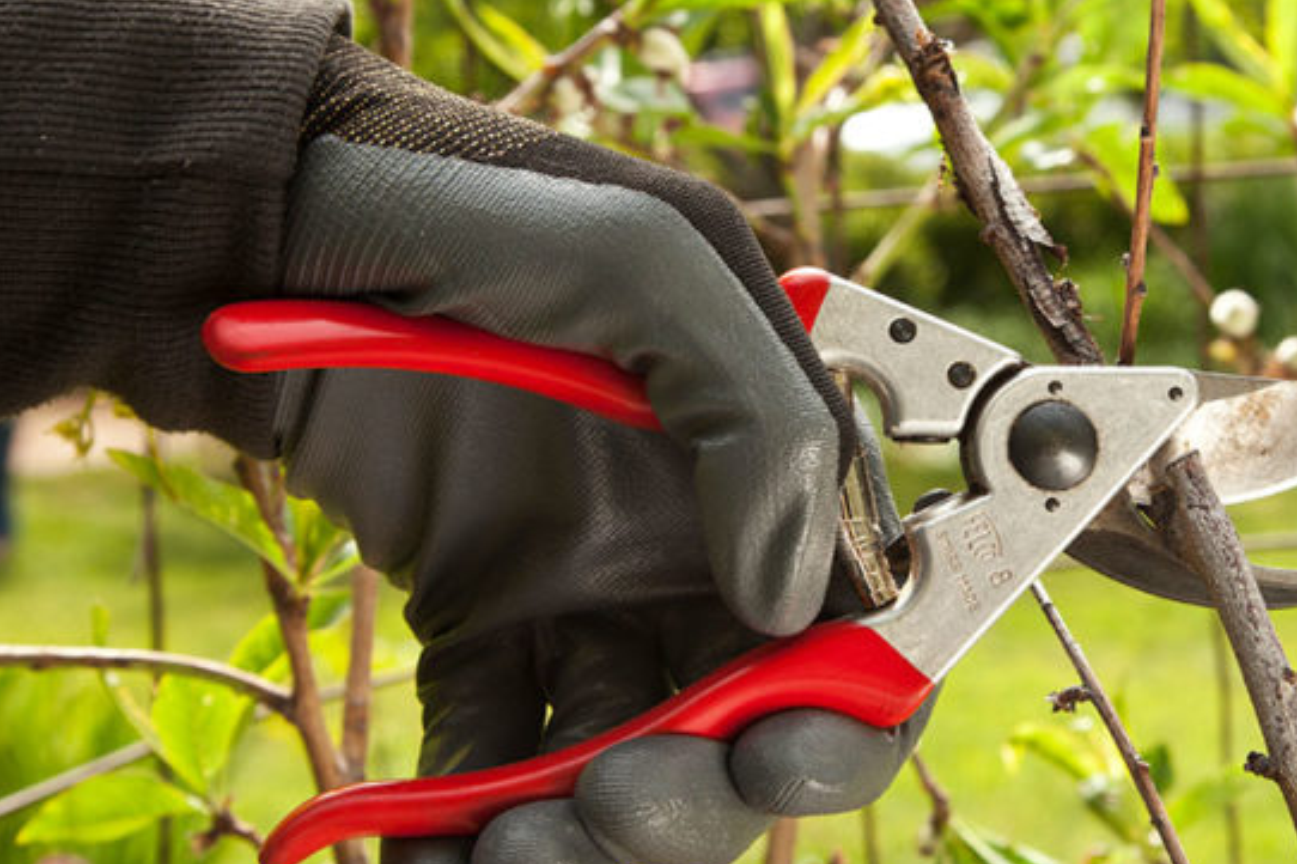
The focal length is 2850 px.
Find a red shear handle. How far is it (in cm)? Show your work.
Position in the image: (695, 709)
Edge pixels: (257, 850), (900, 654)
Span in pixels = sqrt((900 - 257)**2 + (850 - 654)**2) = 672 px
Physical span ~ 11.7 cm
Distance from the camera = focal length * physical span / span in pixels = 2850 * 11.7 / 672 = 49.6 cm
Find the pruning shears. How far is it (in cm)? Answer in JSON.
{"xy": [903, 563], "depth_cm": 52.9}
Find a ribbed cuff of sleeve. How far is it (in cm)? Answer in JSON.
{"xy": [96, 180], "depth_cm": 47.9}
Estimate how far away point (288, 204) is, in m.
0.48
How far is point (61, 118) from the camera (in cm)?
47.7
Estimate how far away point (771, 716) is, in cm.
49.6
